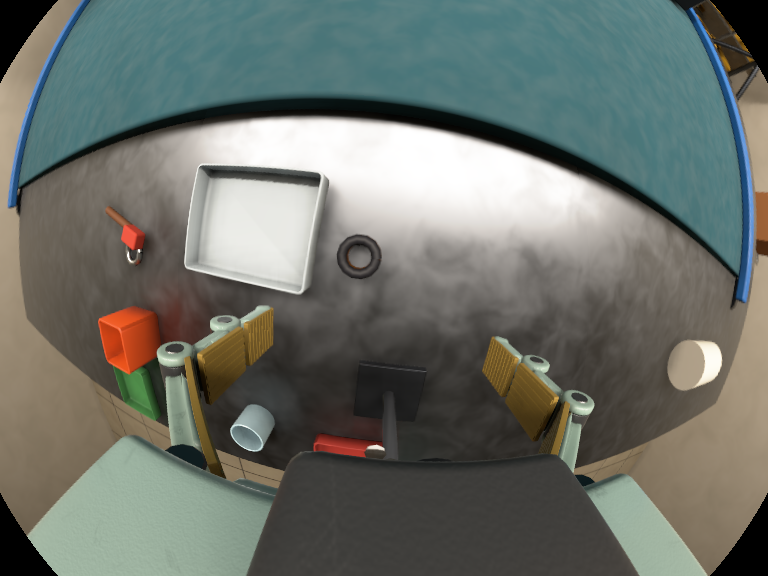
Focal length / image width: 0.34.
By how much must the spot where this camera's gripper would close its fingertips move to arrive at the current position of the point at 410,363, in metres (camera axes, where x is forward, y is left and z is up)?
(0.139, -0.037, -0.058)

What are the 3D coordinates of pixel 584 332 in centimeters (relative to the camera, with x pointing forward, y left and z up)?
(33.4, -32.4, -7.2)

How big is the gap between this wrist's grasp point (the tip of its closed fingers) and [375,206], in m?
0.17

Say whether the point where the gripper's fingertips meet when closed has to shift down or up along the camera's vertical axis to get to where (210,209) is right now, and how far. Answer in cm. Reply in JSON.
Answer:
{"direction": "up", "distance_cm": 15.0}

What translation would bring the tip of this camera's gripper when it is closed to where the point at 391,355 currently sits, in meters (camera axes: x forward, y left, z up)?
(0.137, -0.012, -0.046)

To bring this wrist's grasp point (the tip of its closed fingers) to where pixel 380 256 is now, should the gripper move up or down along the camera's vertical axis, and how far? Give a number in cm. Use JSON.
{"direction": "up", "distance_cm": 7.8}

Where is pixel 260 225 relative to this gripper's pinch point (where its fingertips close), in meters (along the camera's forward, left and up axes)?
(0.099, 0.154, 0.122)

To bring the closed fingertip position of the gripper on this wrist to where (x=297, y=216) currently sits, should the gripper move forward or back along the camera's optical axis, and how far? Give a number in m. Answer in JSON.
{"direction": "forward", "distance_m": 0.097}

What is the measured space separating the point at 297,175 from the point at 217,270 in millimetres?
161

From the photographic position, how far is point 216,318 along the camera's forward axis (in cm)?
14.9

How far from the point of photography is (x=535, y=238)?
12.06 inches

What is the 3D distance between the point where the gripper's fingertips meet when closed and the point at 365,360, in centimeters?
14.8

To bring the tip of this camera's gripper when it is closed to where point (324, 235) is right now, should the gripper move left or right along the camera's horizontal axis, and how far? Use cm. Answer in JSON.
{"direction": "left", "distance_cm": 7.0}

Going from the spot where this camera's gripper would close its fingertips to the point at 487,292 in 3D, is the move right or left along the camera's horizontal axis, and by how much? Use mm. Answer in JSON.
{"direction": "right", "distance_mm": 135}

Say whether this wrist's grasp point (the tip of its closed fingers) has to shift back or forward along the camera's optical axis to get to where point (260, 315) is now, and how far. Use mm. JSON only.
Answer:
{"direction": "back", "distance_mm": 28}

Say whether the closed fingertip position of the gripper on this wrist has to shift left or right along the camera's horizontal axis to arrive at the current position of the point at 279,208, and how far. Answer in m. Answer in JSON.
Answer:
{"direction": "left", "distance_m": 0.127}

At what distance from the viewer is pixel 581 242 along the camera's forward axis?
306 millimetres

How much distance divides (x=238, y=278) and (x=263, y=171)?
13.6 cm

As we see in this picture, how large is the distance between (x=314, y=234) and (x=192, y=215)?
0.581 ft

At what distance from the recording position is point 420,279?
0.32 m
